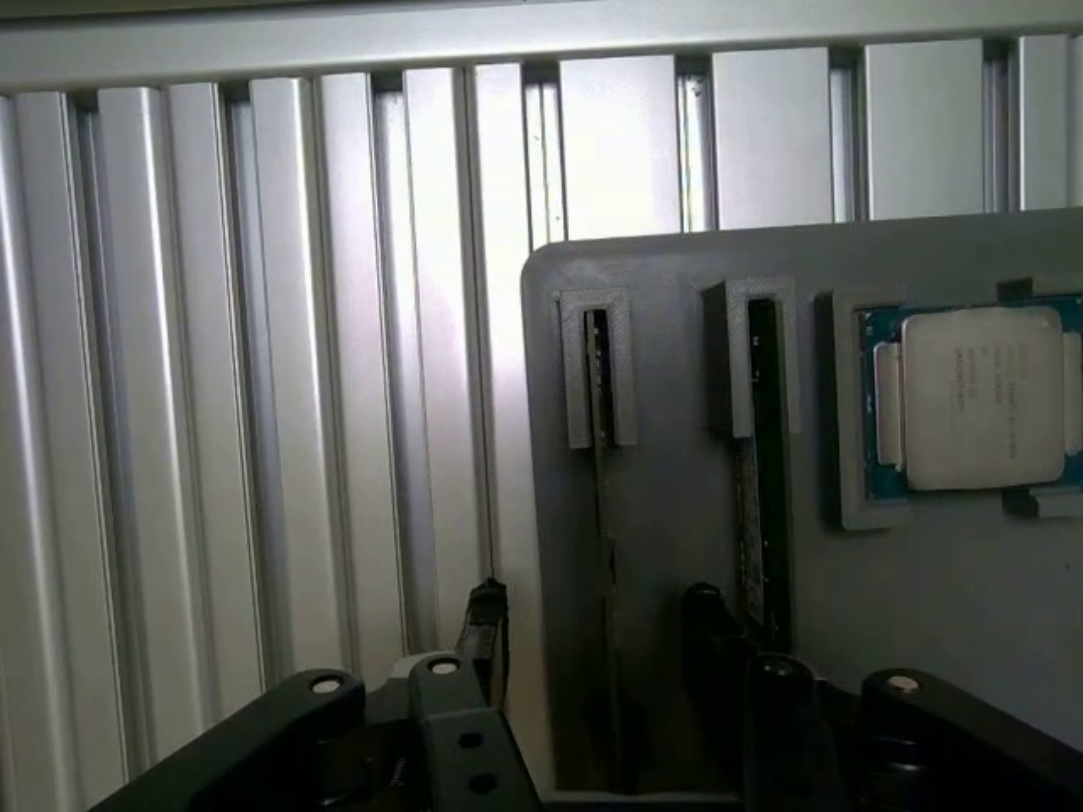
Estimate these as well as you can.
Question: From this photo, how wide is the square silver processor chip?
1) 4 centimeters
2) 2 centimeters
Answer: 1) 4 centimeters

